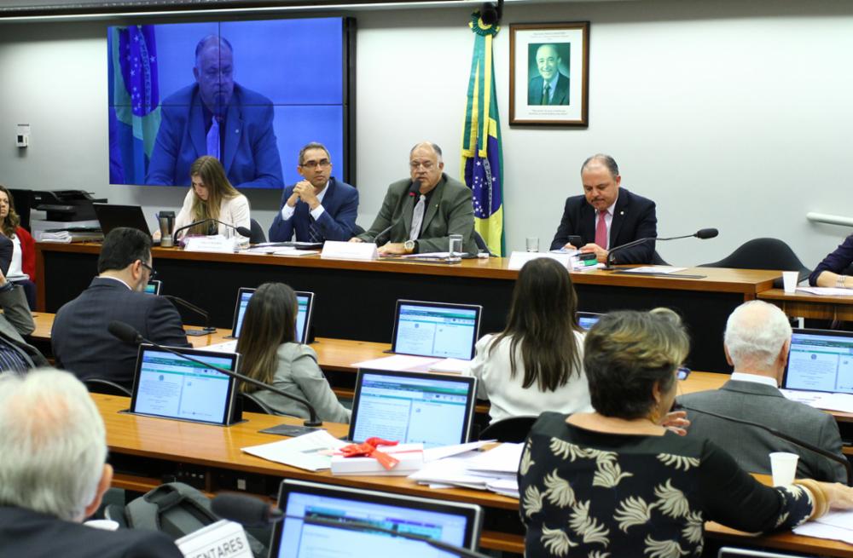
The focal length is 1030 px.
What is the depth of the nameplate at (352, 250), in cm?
586.7
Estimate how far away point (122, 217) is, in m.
6.719
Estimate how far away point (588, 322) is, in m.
4.430
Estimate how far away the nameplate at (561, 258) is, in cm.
541.4
